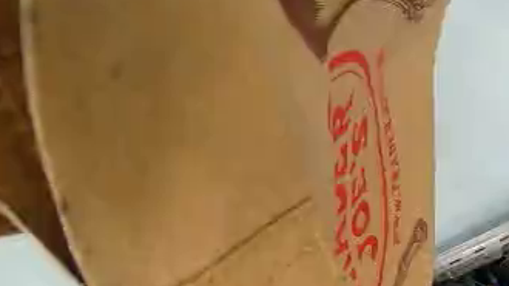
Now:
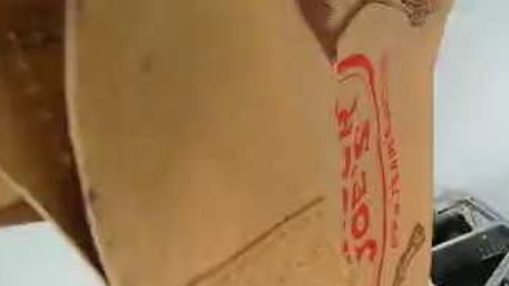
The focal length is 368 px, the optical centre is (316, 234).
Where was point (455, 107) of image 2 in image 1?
out of view
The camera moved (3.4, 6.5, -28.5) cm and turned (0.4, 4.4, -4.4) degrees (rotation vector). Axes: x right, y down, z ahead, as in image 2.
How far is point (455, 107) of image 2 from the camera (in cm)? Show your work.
Same point in image 1: out of view, so can't triangulate
Depth by eye ≈ 98.6 cm
